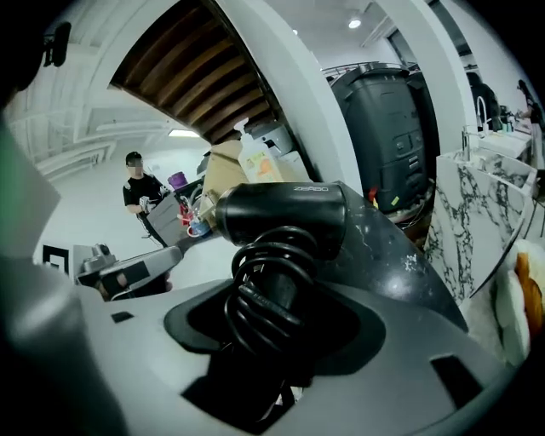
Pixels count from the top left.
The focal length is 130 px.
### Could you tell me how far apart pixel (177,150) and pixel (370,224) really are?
410.0 cm

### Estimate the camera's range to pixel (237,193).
12.6 cm

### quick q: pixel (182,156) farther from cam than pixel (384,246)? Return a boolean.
true

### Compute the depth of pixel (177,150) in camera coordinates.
274.6 cm

